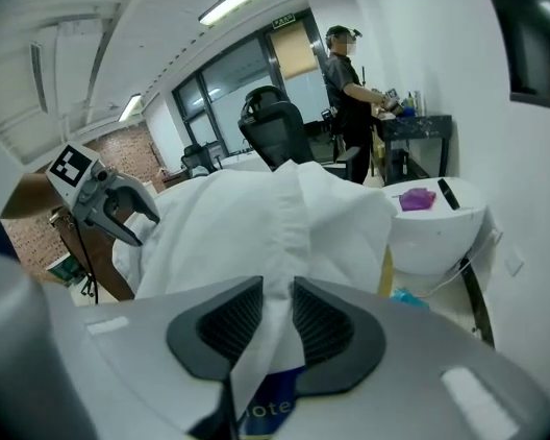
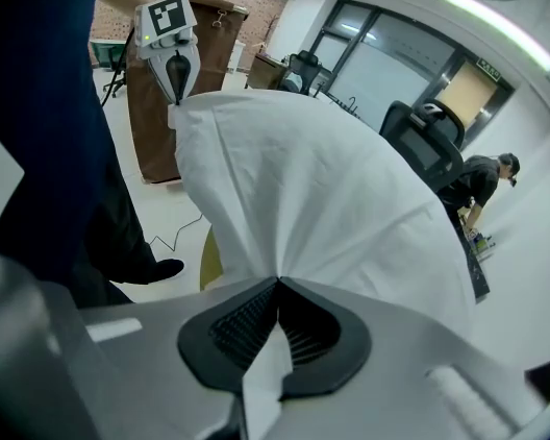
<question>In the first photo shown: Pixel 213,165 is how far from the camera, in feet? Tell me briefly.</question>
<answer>Close to 8.5ft.</answer>
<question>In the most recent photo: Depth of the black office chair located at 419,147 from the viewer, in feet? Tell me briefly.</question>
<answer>1.6ft.</answer>
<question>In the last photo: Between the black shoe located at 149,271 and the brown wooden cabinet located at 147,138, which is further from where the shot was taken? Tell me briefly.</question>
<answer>Farther: the black shoe</answer>
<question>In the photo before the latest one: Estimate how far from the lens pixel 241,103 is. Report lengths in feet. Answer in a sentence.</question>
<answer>It's about 8.3ft away.</answer>
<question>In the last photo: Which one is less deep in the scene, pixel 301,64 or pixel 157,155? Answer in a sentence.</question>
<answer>The nearer one is pixel 157,155.</answer>
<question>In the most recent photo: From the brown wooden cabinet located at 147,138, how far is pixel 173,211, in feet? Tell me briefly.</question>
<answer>Around 1.6ft, point to point.</answer>
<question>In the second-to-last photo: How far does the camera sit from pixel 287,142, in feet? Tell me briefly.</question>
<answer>Close to 2.4ft.</answer>
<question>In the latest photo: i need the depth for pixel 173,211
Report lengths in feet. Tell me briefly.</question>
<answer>Looks like 3.0ft.</answer>
